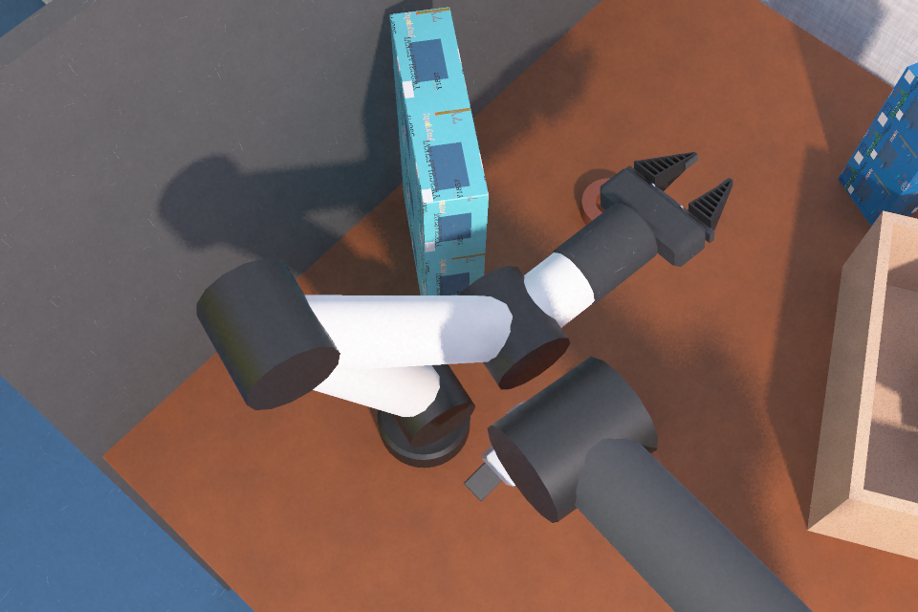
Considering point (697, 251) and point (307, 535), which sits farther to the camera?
point (307, 535)

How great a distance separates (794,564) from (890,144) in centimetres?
43.8

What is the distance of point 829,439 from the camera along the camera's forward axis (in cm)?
103.6

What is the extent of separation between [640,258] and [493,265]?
0.290m

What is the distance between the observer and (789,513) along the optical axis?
104.1cm

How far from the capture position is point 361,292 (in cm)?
114.1

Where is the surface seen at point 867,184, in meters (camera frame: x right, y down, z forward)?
(0.445, -0.133, 1.154)

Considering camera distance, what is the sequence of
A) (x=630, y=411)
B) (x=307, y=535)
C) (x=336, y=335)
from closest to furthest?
(x=630, y=411), (x=336, y=335), (x=307, y=535)

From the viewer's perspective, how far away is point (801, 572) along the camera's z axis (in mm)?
1017

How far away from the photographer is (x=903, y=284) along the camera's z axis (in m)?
1.136

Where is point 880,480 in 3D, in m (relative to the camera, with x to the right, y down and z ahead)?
(0.418, 0.173, 1.053)

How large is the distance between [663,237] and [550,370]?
10.27 inches

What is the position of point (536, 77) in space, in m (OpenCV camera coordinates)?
(0.093, -0.271, 1.263)

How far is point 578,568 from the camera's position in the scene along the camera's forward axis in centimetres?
101.7

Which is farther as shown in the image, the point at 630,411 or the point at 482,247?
the point at 482,247

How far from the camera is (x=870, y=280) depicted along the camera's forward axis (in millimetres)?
1030

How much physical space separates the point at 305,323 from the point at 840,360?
0.614 m

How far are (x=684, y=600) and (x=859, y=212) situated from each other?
70.4 cm

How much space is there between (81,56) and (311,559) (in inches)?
21.05

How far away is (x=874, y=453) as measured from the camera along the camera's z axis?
41.91 inches

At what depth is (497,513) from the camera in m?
1.039

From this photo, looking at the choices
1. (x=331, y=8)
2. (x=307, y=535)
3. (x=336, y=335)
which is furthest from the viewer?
(x=307, y=535)

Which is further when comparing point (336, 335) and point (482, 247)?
point (482, 247)
